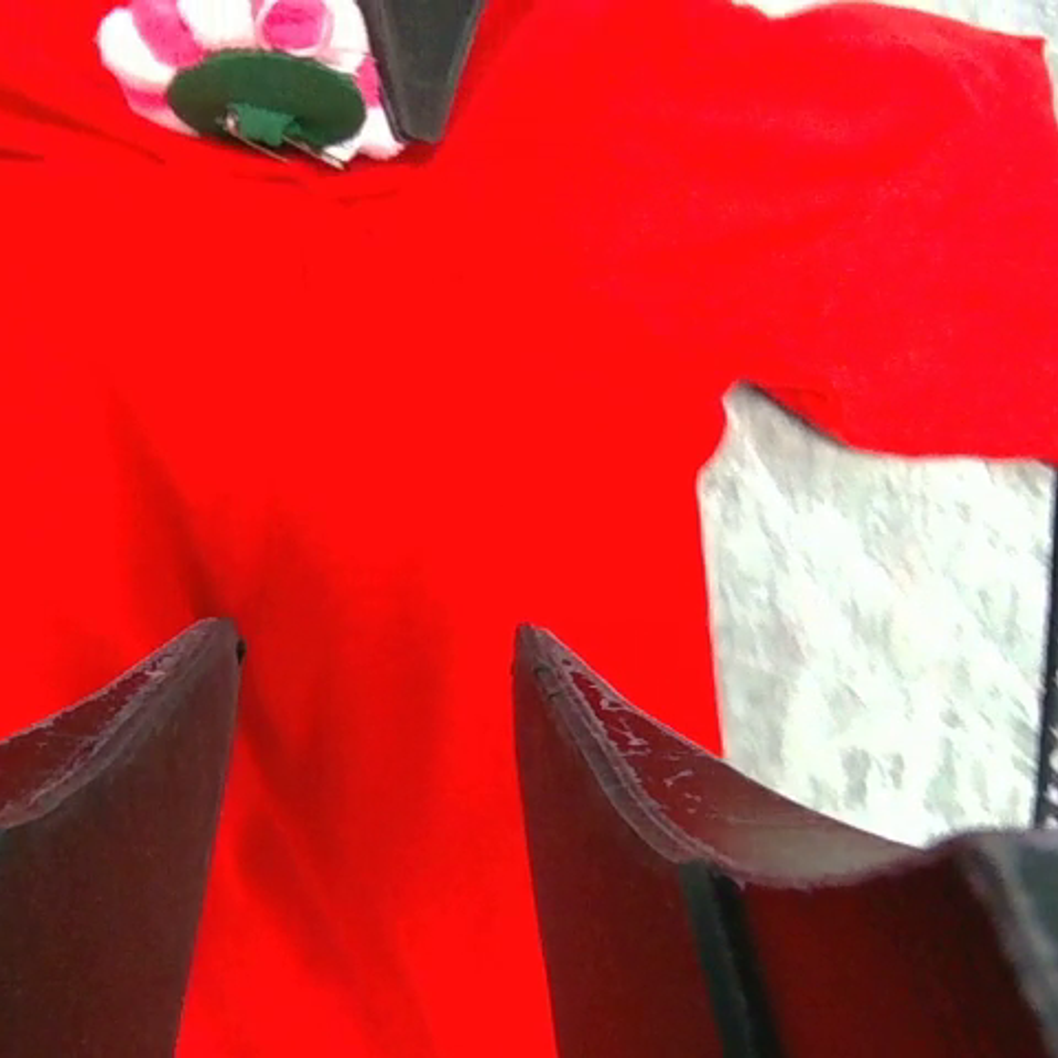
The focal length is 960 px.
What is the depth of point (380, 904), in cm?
20.4
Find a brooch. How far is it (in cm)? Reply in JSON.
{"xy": [263, 67], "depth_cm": 19.3}
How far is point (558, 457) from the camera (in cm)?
24.1
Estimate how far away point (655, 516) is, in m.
0.243
